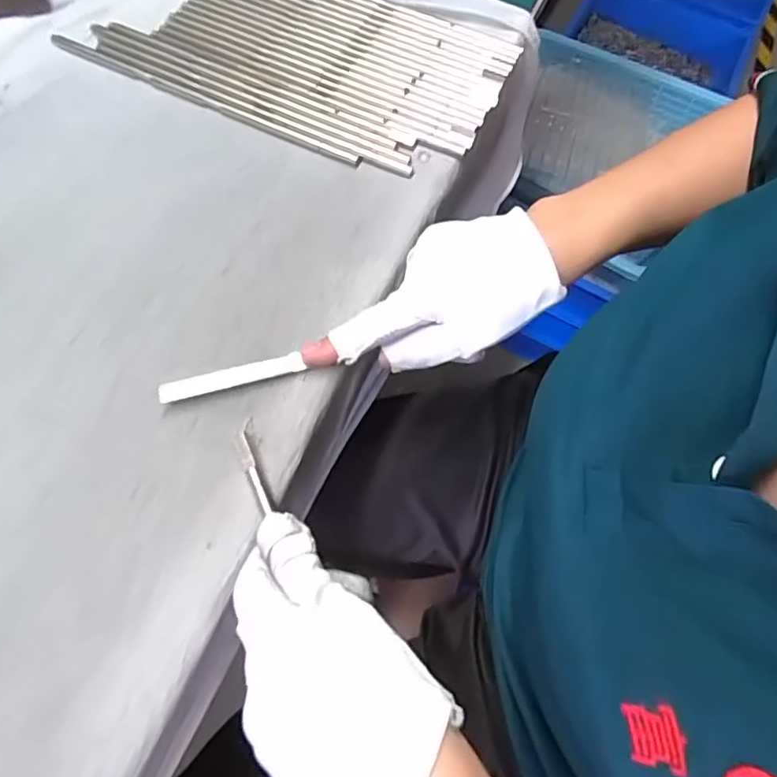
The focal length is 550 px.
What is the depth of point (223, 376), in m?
0.29
